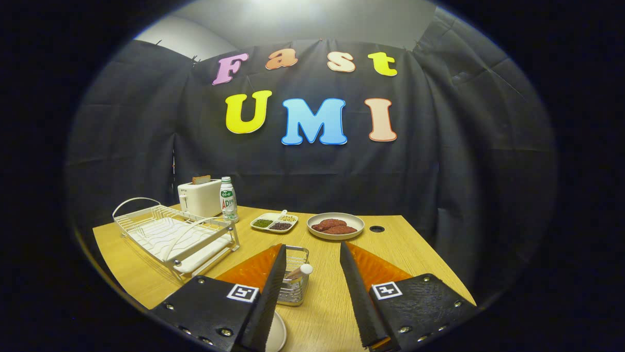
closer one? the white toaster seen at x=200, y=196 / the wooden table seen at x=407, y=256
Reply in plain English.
In this photo, of the white toaster seen at x=200, y=196 and the wooden table seen at x=407, y=256, the one closer to the camera is the wooden table.
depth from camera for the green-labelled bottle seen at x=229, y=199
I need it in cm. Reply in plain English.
The green-labelled bottle seen at x=229, y=199 lies at roughly 56.4 centimeters from the camera.
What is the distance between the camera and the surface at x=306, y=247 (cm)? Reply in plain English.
The estimated depth of the surface at x=306, y=247 from the camera is 43.3 centimeters.
